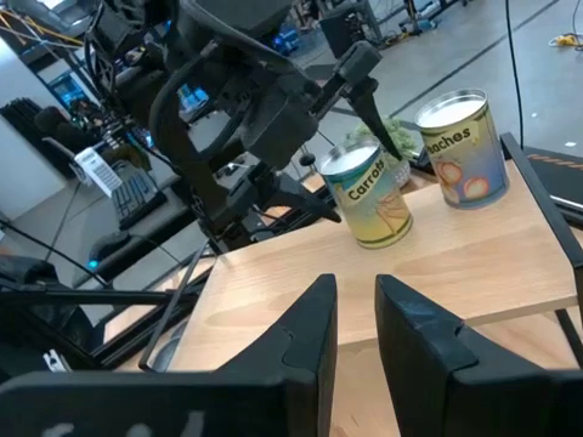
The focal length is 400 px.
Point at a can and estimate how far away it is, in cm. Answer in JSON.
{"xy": [453, 120], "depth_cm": 34.2}
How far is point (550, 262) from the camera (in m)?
0.30
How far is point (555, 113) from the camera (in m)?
2.20
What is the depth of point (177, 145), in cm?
59.2
